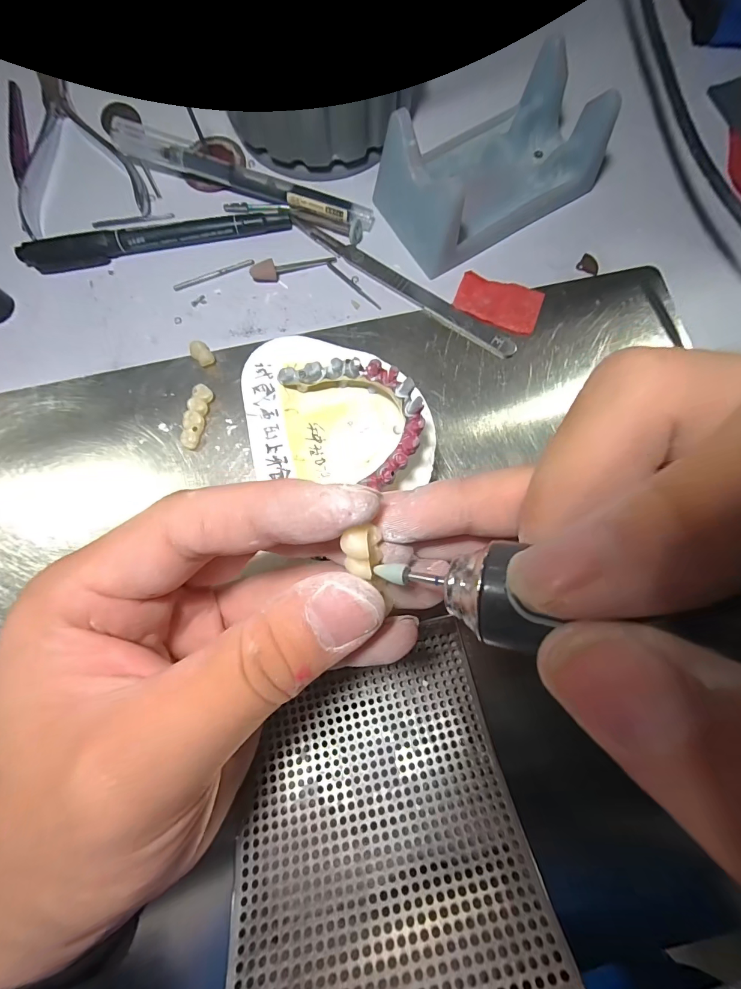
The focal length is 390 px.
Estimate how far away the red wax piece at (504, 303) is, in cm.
20.4
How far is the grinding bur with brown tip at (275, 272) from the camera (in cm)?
20.6
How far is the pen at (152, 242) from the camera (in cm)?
20.6
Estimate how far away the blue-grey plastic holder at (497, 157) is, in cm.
19.8
